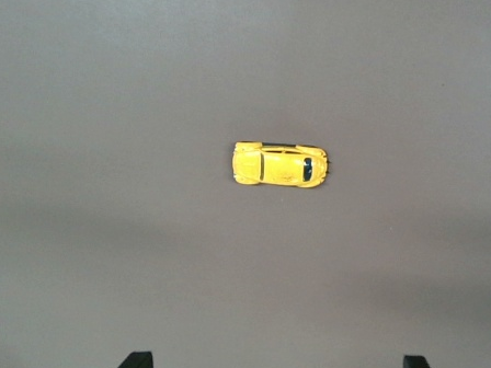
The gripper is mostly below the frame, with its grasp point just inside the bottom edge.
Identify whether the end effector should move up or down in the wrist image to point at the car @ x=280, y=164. up
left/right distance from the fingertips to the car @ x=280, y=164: left by 18 mm
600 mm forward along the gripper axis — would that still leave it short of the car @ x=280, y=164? no
